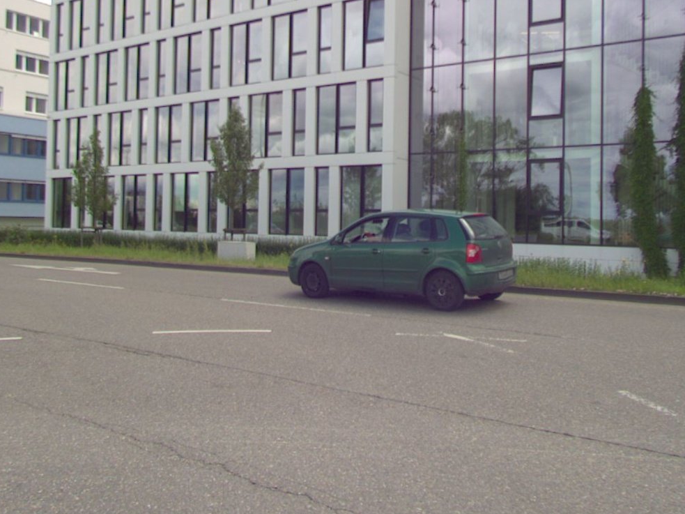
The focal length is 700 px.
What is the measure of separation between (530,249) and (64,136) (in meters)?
37.3

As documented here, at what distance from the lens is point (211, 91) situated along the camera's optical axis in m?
34.2

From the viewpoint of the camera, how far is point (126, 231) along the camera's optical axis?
3785cm

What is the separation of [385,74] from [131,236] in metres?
17.4

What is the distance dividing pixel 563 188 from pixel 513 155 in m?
2.39

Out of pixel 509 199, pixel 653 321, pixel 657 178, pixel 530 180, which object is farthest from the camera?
pixel 509 199

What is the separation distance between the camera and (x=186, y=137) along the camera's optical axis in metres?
35.1

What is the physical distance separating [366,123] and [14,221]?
129 feet

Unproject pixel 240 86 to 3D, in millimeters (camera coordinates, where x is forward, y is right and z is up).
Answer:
(32943, -4977, 7996)

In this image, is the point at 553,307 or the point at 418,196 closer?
the point at 553,307

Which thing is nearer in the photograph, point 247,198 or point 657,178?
point 657,178

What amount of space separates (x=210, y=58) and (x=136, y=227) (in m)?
10.1

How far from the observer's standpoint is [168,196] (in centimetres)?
3593

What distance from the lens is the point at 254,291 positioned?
12.6 metres

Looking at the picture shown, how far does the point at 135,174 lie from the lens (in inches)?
1472

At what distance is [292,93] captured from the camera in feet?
102

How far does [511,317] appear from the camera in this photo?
959cm

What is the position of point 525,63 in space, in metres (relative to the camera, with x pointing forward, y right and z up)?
(26.30, 6.99, 7.19)

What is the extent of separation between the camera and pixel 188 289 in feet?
43.0

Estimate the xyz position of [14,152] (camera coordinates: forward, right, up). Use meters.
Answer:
(56.24, -27.19, 8.40)

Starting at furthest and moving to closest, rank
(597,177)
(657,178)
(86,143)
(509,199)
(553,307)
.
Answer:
(86,143) > (509,199) > (597,177) > (657,178) > (553,307)

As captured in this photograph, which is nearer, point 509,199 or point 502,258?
point 502,258

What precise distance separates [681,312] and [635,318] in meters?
0.97
